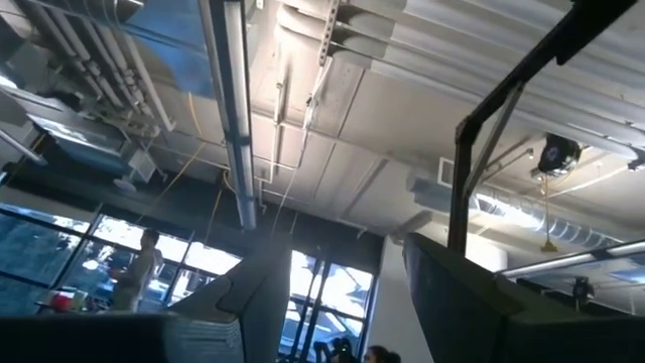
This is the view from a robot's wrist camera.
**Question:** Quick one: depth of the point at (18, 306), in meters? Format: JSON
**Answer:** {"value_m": 3.89}

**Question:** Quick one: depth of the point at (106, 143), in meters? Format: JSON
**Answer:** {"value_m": 4.09}

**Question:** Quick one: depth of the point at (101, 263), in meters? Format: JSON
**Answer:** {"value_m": 4.18}

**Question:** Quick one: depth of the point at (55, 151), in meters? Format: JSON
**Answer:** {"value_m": 4.72}

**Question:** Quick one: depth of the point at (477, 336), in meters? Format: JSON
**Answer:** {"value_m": 0.07}

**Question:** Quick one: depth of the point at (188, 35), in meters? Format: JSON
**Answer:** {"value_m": 2.01}

